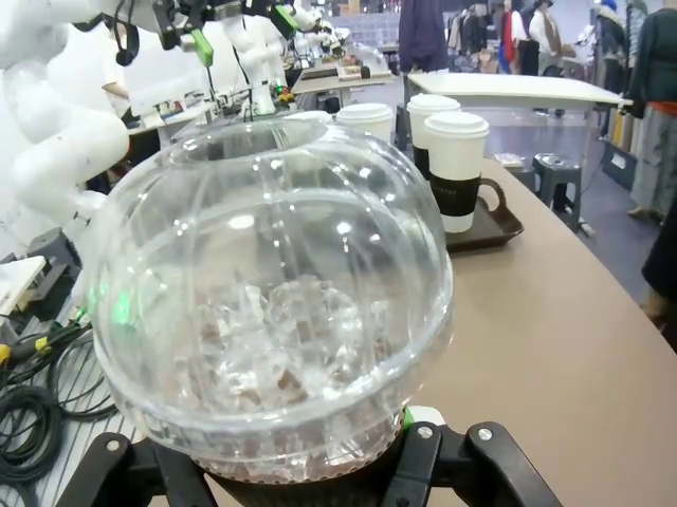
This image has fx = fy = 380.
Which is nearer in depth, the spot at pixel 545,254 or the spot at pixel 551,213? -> The closer one is the spot at pixel 545,254.
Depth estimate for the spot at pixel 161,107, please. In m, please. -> Approximately 1.96 m.
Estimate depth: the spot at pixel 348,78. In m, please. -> I'd say 2.04 m.
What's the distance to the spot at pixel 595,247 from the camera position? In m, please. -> Maybe 1.90 m.
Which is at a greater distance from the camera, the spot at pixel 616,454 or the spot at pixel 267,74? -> The farther one is the spot at pixel 267,74.
